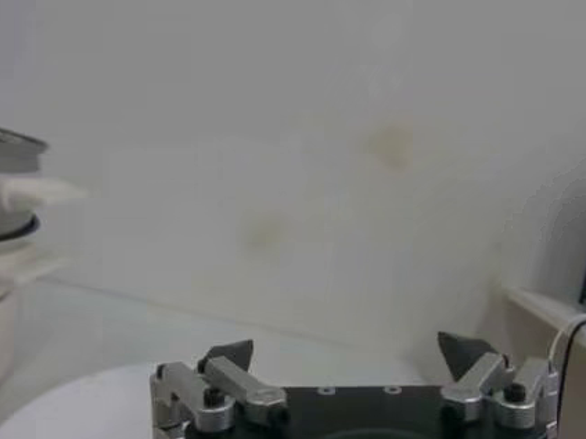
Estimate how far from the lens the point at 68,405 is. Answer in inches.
about 15.2 in
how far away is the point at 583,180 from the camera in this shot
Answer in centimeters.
about 69.6 cm
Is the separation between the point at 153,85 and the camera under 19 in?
no
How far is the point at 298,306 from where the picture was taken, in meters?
about 0.706 m
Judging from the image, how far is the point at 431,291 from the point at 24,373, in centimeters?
about 54.2 cm
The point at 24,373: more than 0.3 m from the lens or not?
yes
